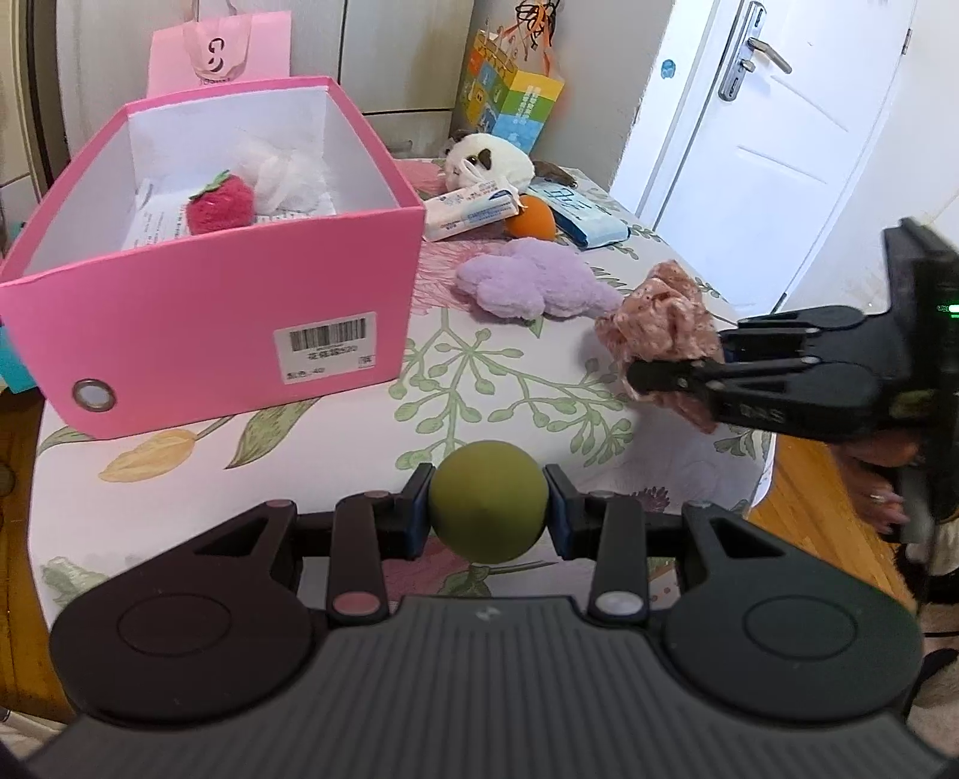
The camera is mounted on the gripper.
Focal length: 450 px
Input: Copying the photo's arrangement of the green ball and the red plush strawberry at <225, 204> onto a shelf, which side would the red plush strawberry at <225, 204> occupy, right or left?
Output: left
Input: If a hook dragged the red plush strawberry at <225, 204> horizontally until it reached the nearer side edge of the picture, would it move left or right?
Output: left
Input: Moving straight from the camera at a steady speed, which of the green ball or the red plush strawberry at <225, 204> would be reached sooner?
Output: the green ball
Input: If a cord tied at the lens exactly reached the lilac plush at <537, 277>, would it be too short for the green ball?
Output: no
Input: In a smallest-to-largest lineup, would putting the green ball after the lilac plush be a mistake?
Output: yes
